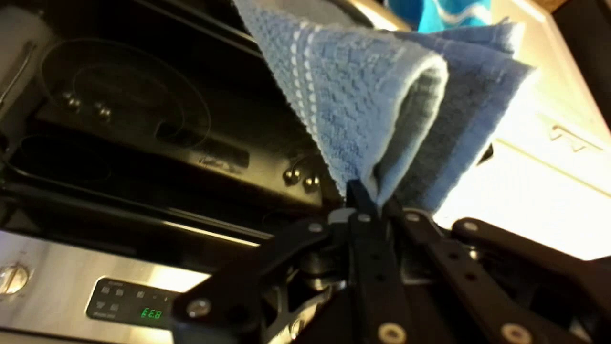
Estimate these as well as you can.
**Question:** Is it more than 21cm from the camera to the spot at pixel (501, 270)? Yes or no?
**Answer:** no

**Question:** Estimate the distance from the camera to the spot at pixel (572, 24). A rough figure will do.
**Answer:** about 121cm

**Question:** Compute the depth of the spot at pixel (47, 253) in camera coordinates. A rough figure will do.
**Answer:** about 67cm

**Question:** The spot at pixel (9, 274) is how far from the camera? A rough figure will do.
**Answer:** about 63cm

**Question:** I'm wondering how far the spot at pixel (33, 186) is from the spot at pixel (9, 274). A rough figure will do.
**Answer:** about 20cm

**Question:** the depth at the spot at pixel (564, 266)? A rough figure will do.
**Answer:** about 10cm

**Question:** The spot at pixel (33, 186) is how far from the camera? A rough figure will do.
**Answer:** about 75cm

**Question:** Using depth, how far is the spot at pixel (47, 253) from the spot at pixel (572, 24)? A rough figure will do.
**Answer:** about 165cm

